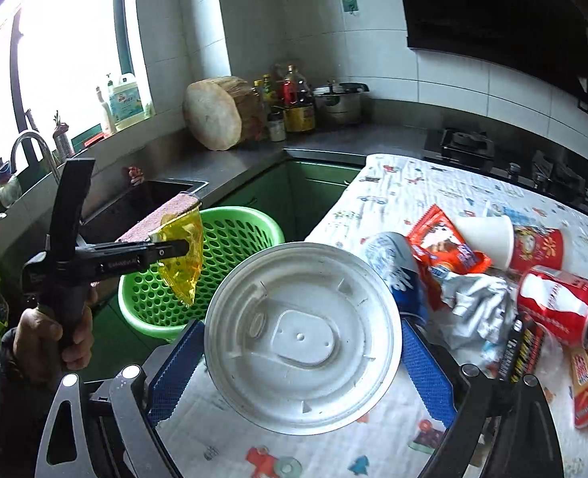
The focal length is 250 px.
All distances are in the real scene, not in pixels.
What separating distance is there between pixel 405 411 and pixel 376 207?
31.7 centimetres

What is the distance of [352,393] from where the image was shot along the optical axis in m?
0.092

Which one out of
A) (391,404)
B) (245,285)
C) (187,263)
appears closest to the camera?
(245,285)

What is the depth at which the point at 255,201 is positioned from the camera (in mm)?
741

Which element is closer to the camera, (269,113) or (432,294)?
(432,294)

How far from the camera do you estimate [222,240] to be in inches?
18.35

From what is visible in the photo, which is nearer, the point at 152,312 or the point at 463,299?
the point at 463,299

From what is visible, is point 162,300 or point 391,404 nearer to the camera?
point 391,404

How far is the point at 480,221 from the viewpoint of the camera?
9.67 inches

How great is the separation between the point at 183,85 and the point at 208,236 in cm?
88.9

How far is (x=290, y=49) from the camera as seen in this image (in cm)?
100.5

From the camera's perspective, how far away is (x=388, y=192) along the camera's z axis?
0.438 metres

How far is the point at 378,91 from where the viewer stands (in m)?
0.948

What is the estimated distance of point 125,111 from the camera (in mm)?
714

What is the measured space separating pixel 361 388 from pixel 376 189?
16.25 inches

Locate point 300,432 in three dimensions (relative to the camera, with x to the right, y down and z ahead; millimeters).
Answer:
(2, 84, 84)

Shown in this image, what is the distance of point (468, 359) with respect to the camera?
0.172 meters

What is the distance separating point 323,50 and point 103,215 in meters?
1.186

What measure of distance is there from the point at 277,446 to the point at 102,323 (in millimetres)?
445

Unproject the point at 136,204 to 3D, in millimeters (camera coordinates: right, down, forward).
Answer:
(-582, -134, 771)

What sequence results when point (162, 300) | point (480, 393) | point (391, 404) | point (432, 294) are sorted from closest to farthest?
1. point (480, 393)
2. point (391, 404)
3. point (432, 294)
4. point (162, 300)

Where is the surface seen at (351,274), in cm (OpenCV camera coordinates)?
(2.8, 1.7, 11.7)

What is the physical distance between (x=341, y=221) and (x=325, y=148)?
17.72 inches
